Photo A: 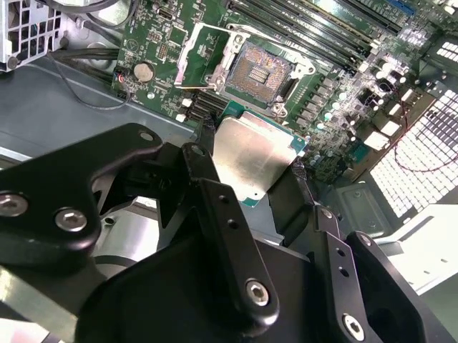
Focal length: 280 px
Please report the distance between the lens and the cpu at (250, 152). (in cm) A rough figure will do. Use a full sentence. The cpu at (250, 152) appears at a camera distance of 15 cm.
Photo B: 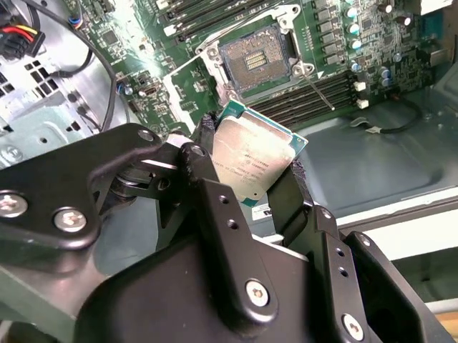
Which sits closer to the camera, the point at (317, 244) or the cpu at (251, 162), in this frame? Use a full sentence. The point at (317, 244) and the cpu at (251, 162) differ in depth, and the closer of them is the point at (317, 244).
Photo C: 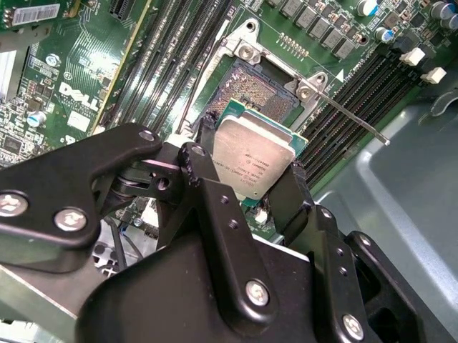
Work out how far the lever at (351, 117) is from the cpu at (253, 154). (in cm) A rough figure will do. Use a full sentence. distance from the lever at (351, 117) to the cpu at (253, 154) is roughly 9 cm
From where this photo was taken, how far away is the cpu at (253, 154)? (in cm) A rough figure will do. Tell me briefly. The camera depth at the cpu at (253, 154) is 14 cm.
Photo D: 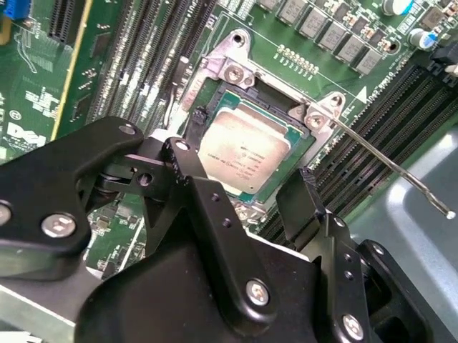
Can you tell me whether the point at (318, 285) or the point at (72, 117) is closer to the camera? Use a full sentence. When the point at (318, 285) and the point at (72, 117) are compared by distance to the camera, the closer is the point at (318, 285).
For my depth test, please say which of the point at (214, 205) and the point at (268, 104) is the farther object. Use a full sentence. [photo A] Looking at the point at (214, 205) and the point at (268, 104), the one further back is the point at (268, 104).
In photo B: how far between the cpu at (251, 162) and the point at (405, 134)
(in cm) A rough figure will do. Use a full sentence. Between the cpu at (251, 162) and the point at (405, 134), the distance is 18 cm.
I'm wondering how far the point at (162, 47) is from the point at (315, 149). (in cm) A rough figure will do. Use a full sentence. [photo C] Measured in 3D, the distance from the point at (315, 149) to the point at (162, 47) is 12 cm.
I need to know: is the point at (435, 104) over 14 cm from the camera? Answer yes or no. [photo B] yes
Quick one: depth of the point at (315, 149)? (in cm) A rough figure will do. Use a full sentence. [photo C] Judging by eye, the point at (315, 149) is 21 cm from the camera.
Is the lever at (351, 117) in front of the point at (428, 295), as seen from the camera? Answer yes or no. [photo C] no
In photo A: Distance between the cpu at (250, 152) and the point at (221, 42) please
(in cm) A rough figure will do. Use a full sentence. From the cpu at (250, 152) to the point at (221, 42) it is 19 cm.
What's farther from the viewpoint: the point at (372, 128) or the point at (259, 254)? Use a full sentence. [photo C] Checking the point at (372, 128) against the point at (259, 254), the farther from the camera turns out to be the point at (372, 128).
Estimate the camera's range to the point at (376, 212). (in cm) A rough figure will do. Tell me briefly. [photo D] The point at (376, 212) sits 17 cm from the camera.
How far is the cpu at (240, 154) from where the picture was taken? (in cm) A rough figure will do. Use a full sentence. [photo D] Looking through the camera, the cpu at (240, 154) is about 15 cm away.
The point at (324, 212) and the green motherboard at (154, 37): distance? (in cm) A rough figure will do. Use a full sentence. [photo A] Going straight from the point at (324, 212) to the green motherboard at (154, 37) covers 25 cm.
